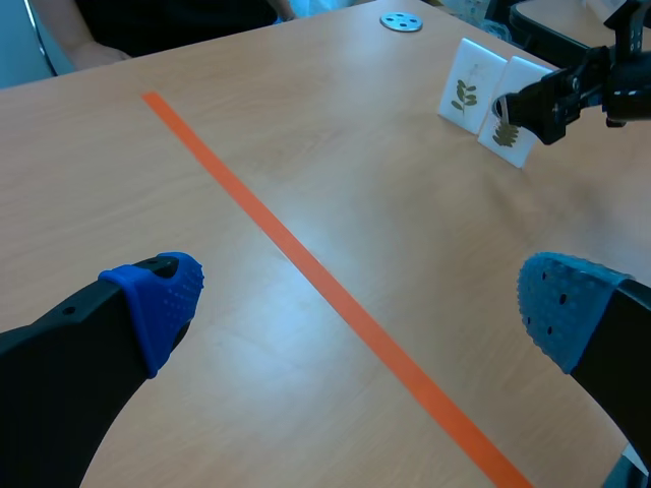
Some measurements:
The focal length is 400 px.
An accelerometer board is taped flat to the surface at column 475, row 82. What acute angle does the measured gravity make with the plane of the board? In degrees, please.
0°
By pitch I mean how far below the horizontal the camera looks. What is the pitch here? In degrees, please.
51°
